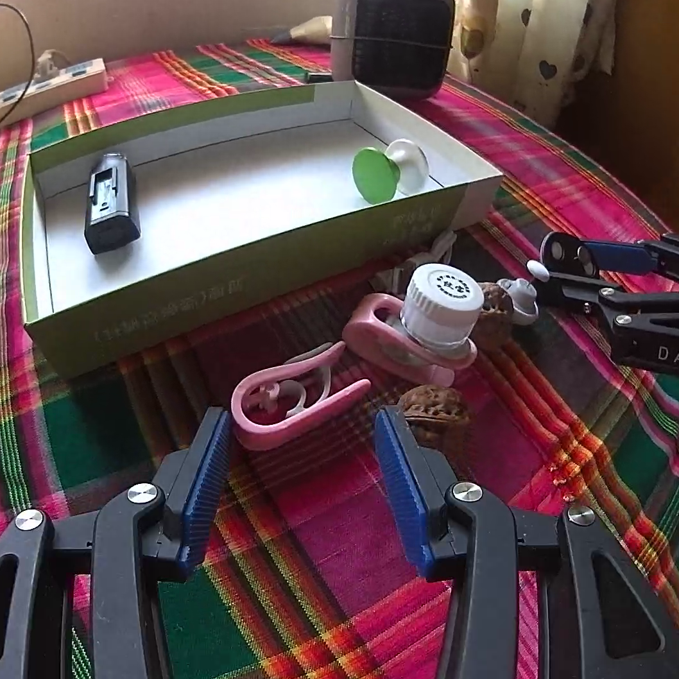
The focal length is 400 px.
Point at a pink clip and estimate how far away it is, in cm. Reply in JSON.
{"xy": [264, 387], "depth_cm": 12.6}
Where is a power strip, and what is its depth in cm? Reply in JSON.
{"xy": [79, 80], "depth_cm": 30.8}
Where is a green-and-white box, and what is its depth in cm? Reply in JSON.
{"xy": [250, 205], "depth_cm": 20.7}
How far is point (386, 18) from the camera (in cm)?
26.9
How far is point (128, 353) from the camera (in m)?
0.140
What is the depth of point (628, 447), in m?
0.130
